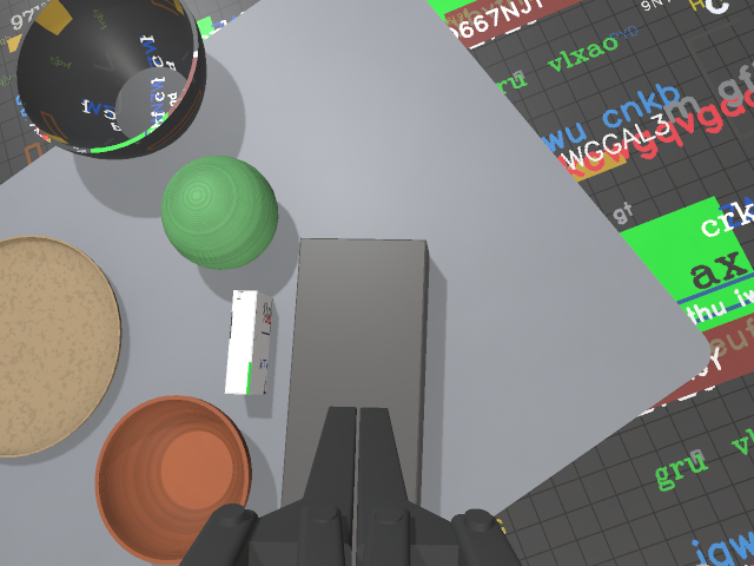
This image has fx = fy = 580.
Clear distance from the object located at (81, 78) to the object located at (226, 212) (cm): 2.2
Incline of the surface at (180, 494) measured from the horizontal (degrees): 0
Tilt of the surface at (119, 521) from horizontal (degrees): 76
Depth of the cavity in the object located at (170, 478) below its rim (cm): 3.3
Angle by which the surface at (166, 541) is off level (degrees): 62
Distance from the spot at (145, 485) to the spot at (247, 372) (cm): 9.6
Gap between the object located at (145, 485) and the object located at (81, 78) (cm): 14.1
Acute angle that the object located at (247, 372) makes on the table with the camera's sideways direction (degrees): 87
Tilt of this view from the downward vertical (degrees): 13
